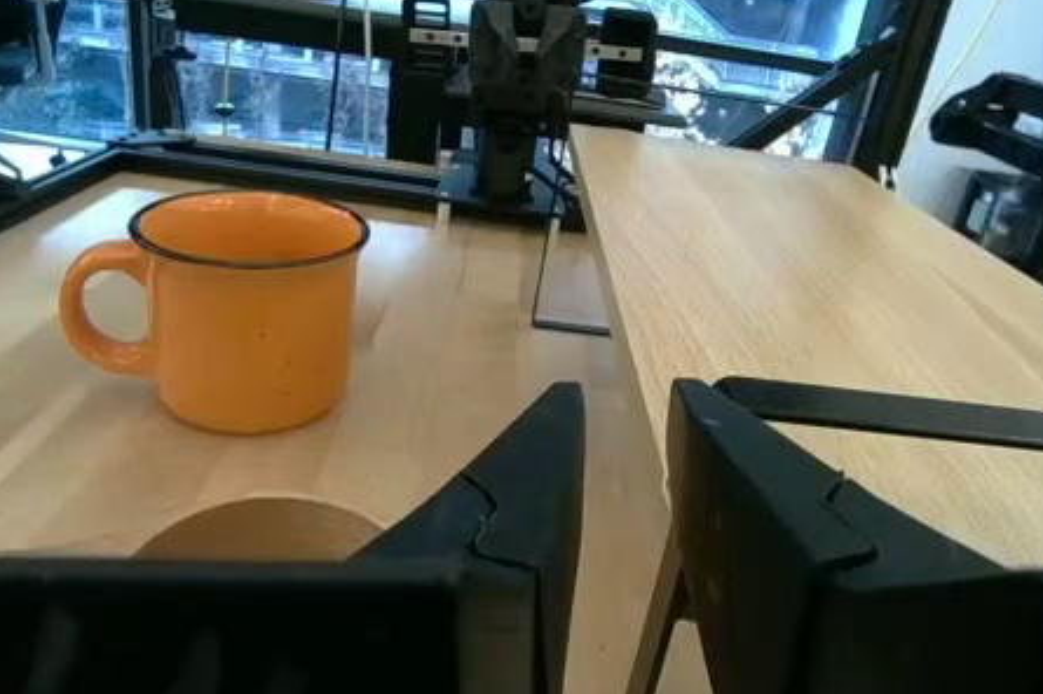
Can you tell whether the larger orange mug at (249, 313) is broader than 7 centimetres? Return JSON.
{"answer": true}

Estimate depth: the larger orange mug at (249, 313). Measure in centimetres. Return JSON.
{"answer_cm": 35.0}

